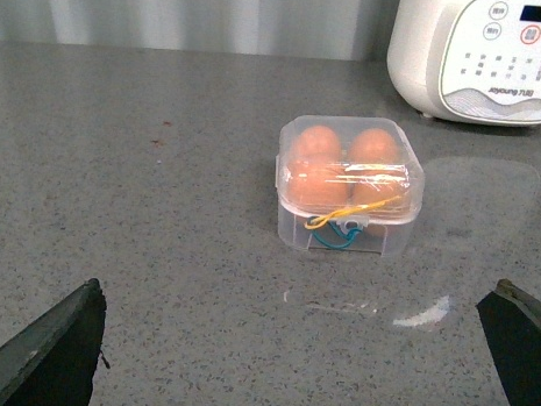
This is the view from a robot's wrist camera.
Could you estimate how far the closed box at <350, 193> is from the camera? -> 31 centimetres
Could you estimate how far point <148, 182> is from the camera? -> 40 centimetres
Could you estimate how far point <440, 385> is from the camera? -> 25 centimetres
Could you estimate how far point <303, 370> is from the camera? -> 25 centimetres
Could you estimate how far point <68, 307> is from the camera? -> 9 centimetres
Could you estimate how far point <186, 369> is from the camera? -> 24 centimetres
